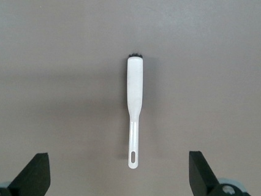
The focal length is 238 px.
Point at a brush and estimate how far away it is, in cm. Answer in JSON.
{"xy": [134, 87], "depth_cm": 60.0}
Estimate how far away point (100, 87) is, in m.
0.645
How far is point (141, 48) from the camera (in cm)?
62.6
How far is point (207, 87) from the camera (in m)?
0.640
